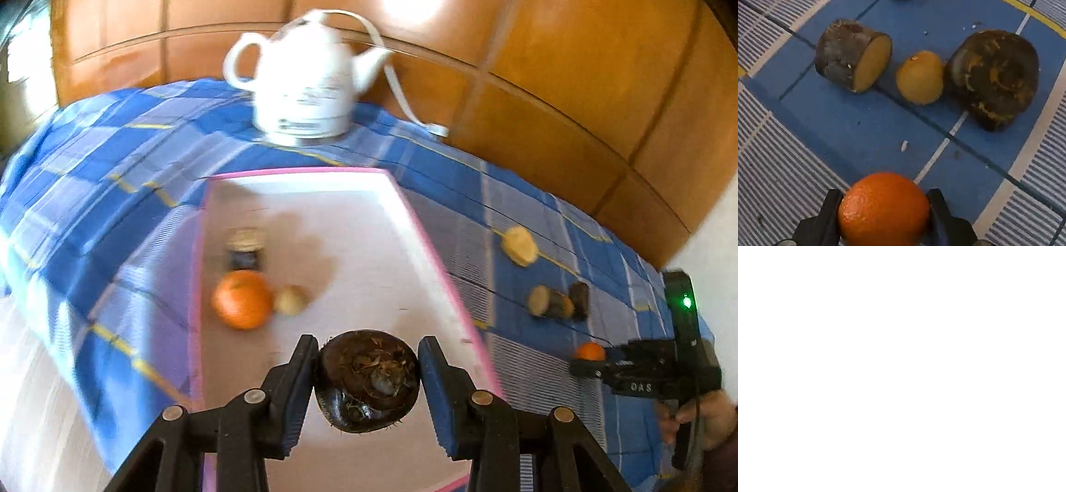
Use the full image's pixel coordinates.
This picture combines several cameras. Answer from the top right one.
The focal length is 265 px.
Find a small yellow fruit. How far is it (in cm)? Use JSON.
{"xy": [920, 77], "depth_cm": 12.5}
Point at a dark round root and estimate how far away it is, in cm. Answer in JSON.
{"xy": [995, 79], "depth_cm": 11.3}
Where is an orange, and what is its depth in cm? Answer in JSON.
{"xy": [884, 218], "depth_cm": 9.1}
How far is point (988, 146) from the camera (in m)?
0.128
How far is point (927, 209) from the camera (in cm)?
10.0
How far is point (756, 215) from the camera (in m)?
0.133
